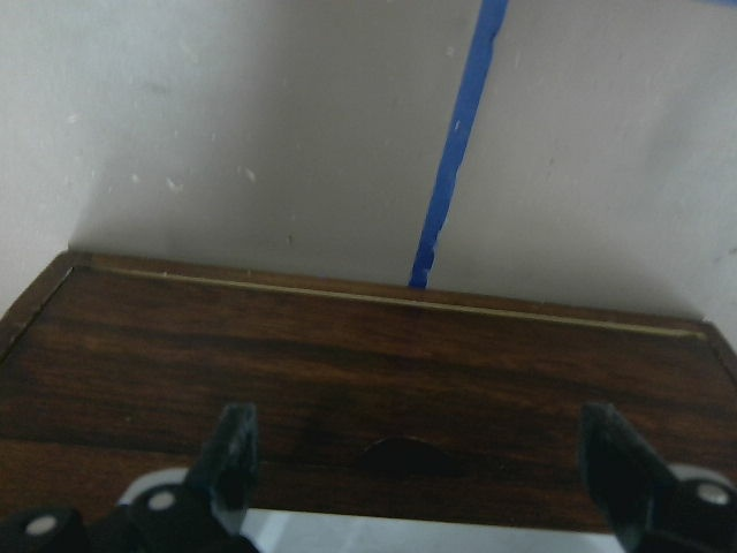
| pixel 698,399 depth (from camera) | 25.7cm |
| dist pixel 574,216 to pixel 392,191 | 9.0cm |
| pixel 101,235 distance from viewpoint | 27.6cm |
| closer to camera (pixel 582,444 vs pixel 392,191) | pixel 582,444 |
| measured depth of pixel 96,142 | 24.6cm |
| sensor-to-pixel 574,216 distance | 26.4cm |
